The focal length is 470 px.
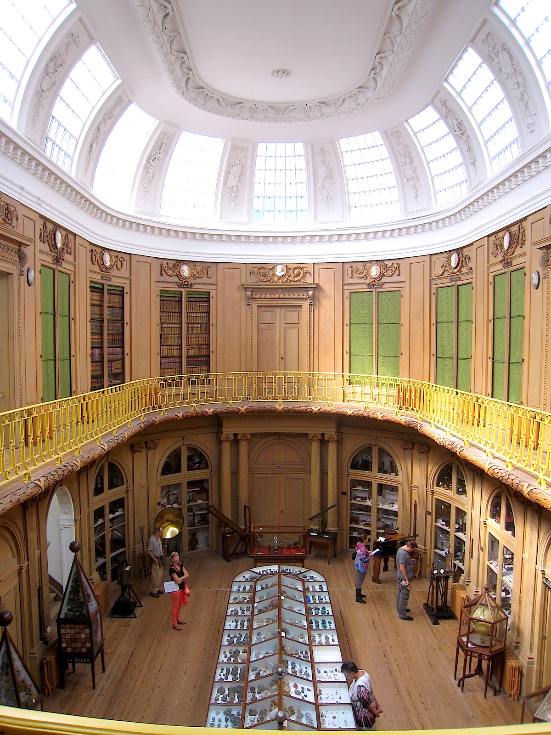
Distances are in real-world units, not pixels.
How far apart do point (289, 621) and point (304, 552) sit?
3.91 meters

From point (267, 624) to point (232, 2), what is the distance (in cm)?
1035

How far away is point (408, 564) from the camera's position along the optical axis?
33.6ft

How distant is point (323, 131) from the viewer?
12305mm

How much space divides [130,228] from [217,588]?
30.2 ft

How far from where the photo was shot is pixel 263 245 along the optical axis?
45.5 ft

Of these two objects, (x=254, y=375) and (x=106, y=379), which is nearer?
(x=106, y=379)

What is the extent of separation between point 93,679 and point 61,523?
293cm

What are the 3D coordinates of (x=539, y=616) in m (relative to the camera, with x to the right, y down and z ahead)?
(3.97, 3.75, 7.14)

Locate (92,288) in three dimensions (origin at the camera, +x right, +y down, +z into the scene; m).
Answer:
(-4.32, -1.87, 11.22)

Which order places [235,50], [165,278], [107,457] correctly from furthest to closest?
[165,278], [107,457], [235,50]

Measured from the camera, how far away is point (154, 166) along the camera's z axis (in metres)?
12.5

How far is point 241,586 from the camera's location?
944cm

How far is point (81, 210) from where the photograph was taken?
10305 millimetres

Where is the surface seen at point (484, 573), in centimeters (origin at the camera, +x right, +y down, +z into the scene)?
(405, 400, 919)

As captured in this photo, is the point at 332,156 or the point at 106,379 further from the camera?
the point at 332,156

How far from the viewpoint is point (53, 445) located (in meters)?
7.37

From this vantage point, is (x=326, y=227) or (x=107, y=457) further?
(x=326, y=227)

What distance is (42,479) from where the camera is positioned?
6066mm

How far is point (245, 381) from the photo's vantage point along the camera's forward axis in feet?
43.8

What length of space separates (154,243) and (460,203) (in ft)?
25.6

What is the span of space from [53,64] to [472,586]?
1234cm

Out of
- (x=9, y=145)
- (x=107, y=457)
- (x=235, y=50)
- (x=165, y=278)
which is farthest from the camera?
(x=165, y=278)
